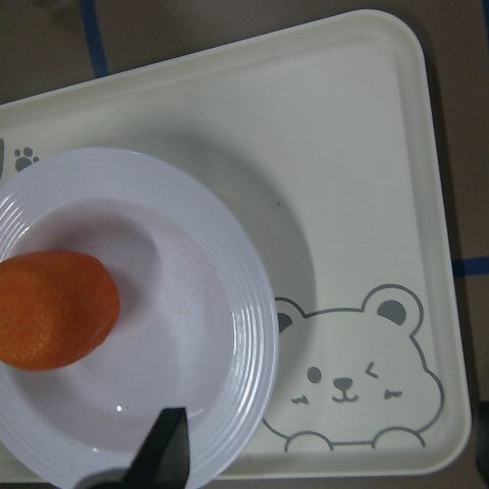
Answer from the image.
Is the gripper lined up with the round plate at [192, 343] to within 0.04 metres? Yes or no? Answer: no
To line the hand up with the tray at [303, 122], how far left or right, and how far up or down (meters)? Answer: left: 0.007 metres / up: 0.115 metres
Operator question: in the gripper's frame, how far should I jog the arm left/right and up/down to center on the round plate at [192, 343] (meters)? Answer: left: 0.079 metres / down: 0.023 metres
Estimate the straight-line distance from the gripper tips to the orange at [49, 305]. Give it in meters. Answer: about 0.164 metres
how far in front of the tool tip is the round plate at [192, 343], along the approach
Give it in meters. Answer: about 0.146 metres
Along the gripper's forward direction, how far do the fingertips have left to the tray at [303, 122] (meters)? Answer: about 0.131 metres
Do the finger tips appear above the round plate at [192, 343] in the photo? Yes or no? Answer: no
